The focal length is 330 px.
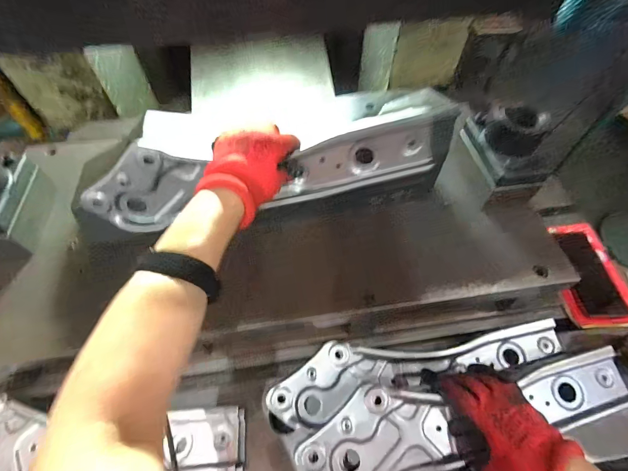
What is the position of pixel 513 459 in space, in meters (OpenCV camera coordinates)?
(0.209, 0.234, 0.346)

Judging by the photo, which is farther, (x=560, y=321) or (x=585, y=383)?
(x=560, y=321)

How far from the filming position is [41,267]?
1.607ft

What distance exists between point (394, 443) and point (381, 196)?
326 millimetres

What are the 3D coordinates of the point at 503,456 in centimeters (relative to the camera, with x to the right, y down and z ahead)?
(20.3, 23.8, 35.5)

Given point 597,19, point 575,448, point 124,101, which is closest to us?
point 575,448

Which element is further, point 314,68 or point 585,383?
point 314,68

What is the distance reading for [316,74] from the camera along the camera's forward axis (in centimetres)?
109.6

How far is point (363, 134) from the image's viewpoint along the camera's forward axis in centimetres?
39.9

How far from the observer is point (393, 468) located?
1.292 ft

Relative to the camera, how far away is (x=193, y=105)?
3.377ft

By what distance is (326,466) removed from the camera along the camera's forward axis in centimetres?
39.0

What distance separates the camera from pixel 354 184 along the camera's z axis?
433 mm

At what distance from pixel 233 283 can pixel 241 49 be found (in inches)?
38.61

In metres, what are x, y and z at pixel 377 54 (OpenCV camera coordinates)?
(0.174, -0.501, 0.914)

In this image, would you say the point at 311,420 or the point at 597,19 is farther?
the point at 597,19

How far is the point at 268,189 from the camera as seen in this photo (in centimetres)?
34.6

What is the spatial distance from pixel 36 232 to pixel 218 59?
2.858ft

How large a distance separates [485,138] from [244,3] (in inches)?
39.58

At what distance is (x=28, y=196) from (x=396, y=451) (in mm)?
608

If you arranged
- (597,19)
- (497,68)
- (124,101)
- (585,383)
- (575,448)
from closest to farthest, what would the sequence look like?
(575,448)
(585,383)
(597,19)
(497,68)
(124,101)

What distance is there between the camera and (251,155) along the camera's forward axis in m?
0.329

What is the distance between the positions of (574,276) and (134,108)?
103.7 centimetres
